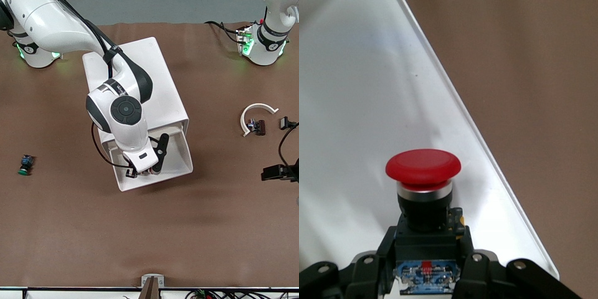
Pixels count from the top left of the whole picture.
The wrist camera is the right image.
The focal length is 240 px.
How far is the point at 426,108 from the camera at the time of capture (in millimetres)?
304

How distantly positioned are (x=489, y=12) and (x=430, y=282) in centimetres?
31.0

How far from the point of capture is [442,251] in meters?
0.126

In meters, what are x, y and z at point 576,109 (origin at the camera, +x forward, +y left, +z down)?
(0.327, -0.173, -0.054)

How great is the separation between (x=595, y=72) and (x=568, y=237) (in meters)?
0.230

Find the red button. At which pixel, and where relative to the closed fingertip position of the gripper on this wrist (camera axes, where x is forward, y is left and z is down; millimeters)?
[423,167], offset (-39, -1, -51)

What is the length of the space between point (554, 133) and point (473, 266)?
266mm

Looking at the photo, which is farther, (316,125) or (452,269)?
(316,125)

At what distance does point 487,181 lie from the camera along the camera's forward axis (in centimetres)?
32.3

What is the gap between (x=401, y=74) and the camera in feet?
0.970

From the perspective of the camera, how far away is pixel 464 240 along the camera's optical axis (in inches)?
5.33

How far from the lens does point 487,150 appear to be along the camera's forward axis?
1.053ft

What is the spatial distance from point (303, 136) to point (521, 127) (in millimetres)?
276

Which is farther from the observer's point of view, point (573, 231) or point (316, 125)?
point (573, 231)

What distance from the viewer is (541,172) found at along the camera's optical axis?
331 mm

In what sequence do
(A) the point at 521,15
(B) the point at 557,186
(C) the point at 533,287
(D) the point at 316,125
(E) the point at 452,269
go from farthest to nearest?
1. (B) the point at 557,186
2. (A) the point at 521,15
3. (D) the point at 316,125
4. (E) the point at 452,269
5. (C) the point at 533,287

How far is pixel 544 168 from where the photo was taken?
0.330 m

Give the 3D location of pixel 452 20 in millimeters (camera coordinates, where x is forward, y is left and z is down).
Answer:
(304, -6, -164)
